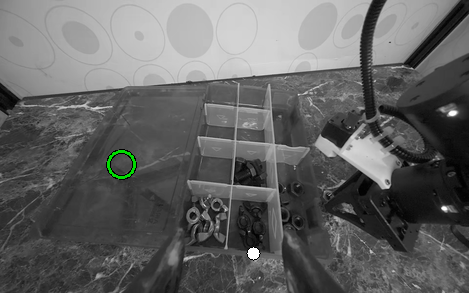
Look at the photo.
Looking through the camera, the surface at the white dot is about 7.6 inches away.
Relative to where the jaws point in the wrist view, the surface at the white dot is 4.2 inches down.
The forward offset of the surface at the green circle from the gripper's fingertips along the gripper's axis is 7.4 inches.
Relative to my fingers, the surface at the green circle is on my left.
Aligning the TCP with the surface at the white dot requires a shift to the right.
